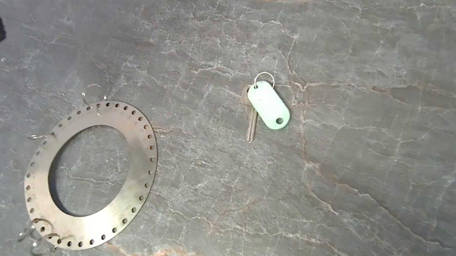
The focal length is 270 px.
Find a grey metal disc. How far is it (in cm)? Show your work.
Position in the image: (82, 232)
Edge pixels: (36, 223), (150, 125)
Apparent span = √((150 − 36)² + (223 − 125)²) = 150 px
Physical span ≈ 13.9 cm
Distance = focal length × physical span / apparent span = 270 × 13.9 / 150 = 25.0 cm
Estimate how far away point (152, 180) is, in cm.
24.3
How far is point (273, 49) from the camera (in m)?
0.255
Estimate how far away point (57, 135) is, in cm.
28.9
